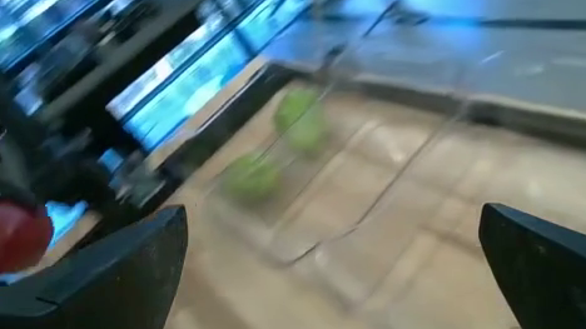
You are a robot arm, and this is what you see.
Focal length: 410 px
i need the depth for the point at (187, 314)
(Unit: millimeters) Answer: 471 mm, roughly.
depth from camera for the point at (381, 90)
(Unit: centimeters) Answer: Somewhere near 55.4 cm.
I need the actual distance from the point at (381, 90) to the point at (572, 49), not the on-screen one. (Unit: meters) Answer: The distance is about 1.512 m.
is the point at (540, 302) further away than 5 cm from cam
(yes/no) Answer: Yes
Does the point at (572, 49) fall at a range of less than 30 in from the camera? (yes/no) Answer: No
